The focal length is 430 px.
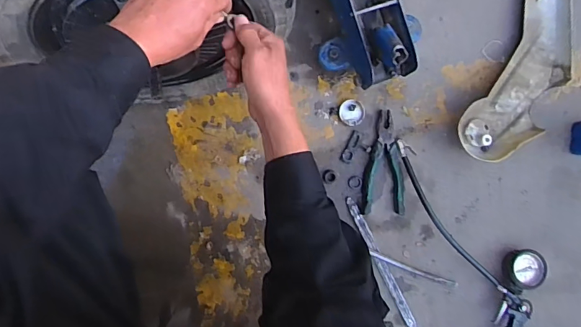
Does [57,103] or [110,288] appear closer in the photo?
[57,103]

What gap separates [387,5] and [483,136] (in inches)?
12.14

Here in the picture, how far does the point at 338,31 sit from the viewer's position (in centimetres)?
76.6

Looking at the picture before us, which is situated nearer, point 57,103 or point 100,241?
point 57,103

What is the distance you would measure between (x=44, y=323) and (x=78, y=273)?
0.177ft

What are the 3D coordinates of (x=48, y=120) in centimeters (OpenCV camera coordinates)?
(-19.8, -3.5, 34.9)

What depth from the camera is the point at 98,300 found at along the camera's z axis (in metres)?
0.46

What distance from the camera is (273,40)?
1.661 ft

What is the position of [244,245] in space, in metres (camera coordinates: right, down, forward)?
(-0.085, 0.151, 0.785)

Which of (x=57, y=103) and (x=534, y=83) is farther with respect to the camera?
(x=534, y=83)

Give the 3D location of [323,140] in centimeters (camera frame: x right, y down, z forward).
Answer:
(6.1, -4.2, 78.9)

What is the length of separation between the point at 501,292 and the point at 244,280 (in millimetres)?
489

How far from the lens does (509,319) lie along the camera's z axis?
80.7 cm

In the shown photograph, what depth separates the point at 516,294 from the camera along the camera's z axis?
0.81m

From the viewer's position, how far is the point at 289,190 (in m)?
0.49

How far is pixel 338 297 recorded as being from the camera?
17.73 inches

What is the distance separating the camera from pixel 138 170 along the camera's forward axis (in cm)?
77.4

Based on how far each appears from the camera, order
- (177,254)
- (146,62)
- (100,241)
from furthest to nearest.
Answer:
1. (177,254)
2. (100,241)
3. (146,62)

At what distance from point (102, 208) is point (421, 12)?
26.28 inches

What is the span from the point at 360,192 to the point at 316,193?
1.016 ft

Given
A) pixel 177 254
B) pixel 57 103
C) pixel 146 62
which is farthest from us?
pixel 177 254

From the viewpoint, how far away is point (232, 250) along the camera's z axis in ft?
2.56

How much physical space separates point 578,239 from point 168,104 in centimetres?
85.0
